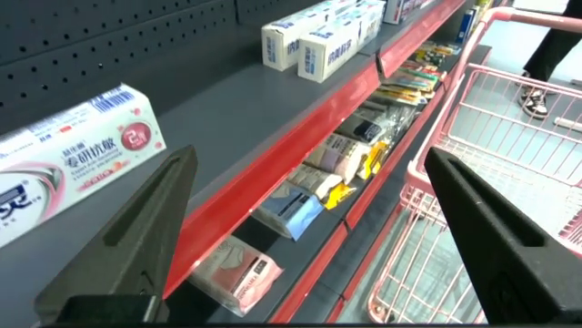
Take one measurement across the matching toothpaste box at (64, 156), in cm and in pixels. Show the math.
Physical size ~ 6.9 cm
Edge pixels: (43, 120), (88, 196)
Size in the image = sqrt((88 - 43)**2 + (196 - 120)**2) = 88 px
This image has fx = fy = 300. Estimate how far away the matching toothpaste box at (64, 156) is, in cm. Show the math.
Distance from the camera = focal length * physical size / size in the image = 300 * 6.9 / 88 = 23.5 cm
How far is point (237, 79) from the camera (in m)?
0.408
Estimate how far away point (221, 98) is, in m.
0.371
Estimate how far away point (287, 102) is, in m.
0.354
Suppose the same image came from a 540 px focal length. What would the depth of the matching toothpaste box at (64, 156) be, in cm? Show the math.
Distance from the camera = focal length * physical size / size in the image = 540 * 6.9 / 88 = 42.3 cm
